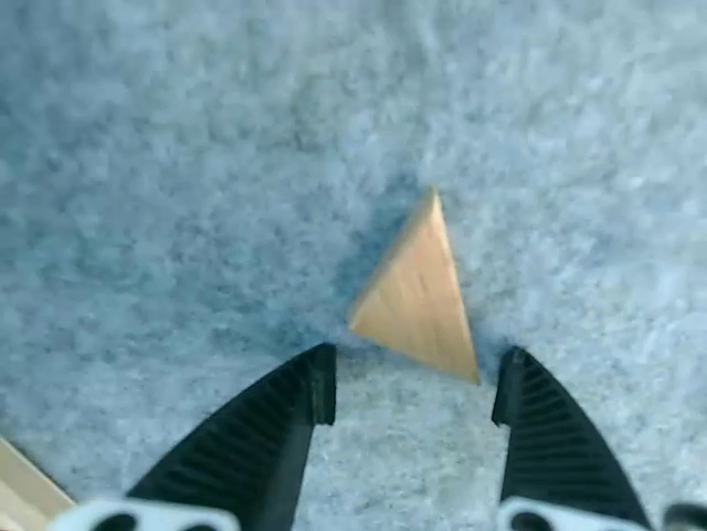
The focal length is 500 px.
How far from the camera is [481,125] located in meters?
0.09

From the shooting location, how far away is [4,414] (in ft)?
0.41

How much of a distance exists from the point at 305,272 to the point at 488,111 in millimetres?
49

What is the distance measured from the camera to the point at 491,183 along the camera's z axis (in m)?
0.10

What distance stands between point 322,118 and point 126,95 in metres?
0.03

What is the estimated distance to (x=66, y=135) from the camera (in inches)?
3.57

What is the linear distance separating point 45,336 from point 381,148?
88 mm

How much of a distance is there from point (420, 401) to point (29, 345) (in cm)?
9.4

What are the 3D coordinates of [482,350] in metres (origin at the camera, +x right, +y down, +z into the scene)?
(0.028, 0.020, 0.119)

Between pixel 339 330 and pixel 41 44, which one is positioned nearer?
pixel 41 44

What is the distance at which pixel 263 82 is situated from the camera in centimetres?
8.7

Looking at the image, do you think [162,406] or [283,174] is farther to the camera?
[162,406]

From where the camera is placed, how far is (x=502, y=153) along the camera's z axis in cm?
9.4

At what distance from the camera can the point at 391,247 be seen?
103 millimetres

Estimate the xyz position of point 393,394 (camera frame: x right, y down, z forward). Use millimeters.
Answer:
(7, 32, 126)

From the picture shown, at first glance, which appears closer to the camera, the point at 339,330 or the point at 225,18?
the point at 225,18

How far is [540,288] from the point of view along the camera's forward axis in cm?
10.9

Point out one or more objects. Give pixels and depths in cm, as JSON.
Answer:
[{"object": "plain wooden triangle", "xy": [419, 292], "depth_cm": 10.1}]
